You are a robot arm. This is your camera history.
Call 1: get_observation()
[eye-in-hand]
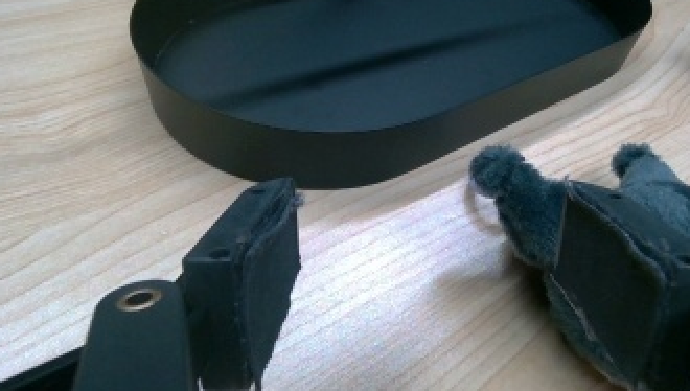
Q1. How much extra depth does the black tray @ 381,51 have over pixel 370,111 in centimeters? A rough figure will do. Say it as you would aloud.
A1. Three centimetres.

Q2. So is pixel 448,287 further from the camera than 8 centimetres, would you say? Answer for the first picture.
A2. Yes.

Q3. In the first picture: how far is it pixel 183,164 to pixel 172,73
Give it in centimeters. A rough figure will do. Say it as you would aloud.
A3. Six centimetres.

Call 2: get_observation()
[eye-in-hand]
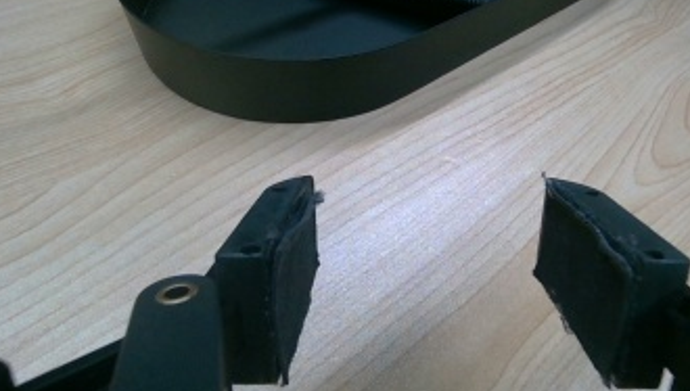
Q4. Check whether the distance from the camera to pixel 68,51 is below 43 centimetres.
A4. Yes.

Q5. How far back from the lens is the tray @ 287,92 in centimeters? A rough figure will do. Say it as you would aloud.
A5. Seventeen centimetres.

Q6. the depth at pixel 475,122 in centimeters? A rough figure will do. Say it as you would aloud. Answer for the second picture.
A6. Eighteen centimetres.

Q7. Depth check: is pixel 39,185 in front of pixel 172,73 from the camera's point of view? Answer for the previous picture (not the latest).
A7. Yes.

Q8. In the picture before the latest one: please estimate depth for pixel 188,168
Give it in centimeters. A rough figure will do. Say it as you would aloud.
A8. Eighteen centimetres.

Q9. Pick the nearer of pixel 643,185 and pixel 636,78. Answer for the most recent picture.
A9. Pixel 643,185.

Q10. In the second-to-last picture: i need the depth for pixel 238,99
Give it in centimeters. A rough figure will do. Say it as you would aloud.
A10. Twenty-one centimetres.

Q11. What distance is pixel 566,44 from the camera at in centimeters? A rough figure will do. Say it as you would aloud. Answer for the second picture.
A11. Twenty-one centimetres.

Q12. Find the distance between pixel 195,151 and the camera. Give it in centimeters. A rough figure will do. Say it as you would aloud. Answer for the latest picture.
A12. Eighteen centimetres.

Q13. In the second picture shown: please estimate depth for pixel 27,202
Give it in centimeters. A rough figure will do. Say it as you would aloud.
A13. Sixteen centimetres.

